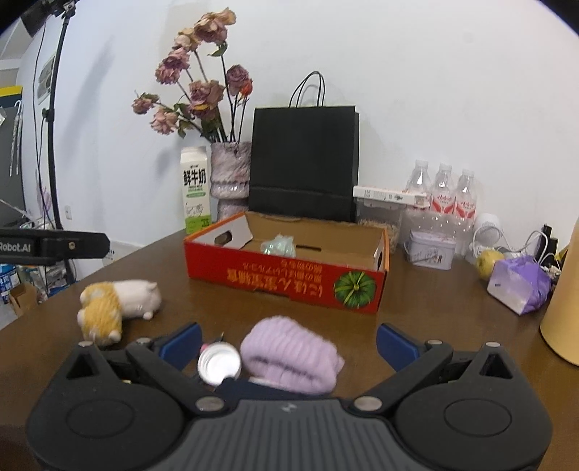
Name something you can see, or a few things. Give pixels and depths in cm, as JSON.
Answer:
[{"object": "small silver-topped bottle", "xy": [219, 364], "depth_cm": 23.6}, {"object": "plush", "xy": [116, 303], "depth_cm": 29.7}, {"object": "box", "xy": [286, 281], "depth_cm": 39.3}, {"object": "lilac knitted hat", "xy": [291, 353], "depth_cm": 23.4}]

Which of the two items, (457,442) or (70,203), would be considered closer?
(457,442)

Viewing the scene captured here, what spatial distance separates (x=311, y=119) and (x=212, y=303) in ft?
1.445

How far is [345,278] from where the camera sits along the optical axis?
1.183 feet

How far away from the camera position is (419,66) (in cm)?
48.6

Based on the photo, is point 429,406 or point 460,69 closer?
point 429,406

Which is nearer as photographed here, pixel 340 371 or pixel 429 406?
pixel 429 406

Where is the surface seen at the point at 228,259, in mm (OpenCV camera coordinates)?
(-95, -2, 410)

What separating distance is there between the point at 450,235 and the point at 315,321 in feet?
1.455

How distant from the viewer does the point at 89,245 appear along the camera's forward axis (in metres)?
0.152

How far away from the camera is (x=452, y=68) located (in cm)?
45.4

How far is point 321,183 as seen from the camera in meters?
0.581

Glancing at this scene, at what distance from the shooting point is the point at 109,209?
3.429ft

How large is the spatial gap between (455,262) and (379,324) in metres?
0.360

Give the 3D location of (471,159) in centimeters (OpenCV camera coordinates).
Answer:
(45.6, -25.5, 52.9)

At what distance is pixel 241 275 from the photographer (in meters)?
0.415

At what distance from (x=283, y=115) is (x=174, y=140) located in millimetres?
458

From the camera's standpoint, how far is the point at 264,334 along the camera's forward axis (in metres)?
0.253
